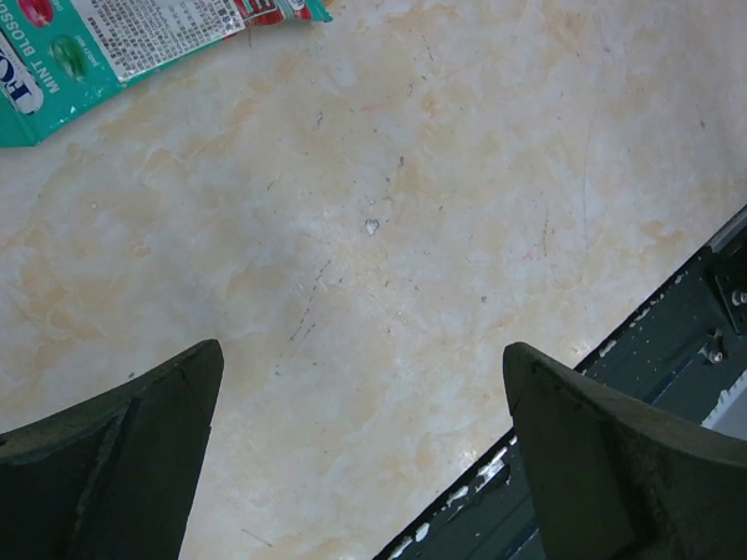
Question: Turning the picture a quarter turn counterclockwise, is the teal packet at (106, 36) then above or below the dark base rail at (653, 355)?
a: above b: below
Answer: b

Question: If the centre marker had to be moved to sit on the teal packet at (106, 36), should the marker go right or left?
a: left b: right
Answer: a

Question: To make 'the dark base rail at (653, 355) is ___ the camera than the teal packet at (106, 36)' false, which would you put in the blank, closer to or farther from?
a: farther from b: closer to
Answer: b

Question: Ranked by vertical place in the image, with rank 1 nearest the top edge, which of the teal packet at (106, 36) or the dark base rail at (653, 355) has the lower-numbered rank?
a: the teal packet b: the dark base rail
Answer: a

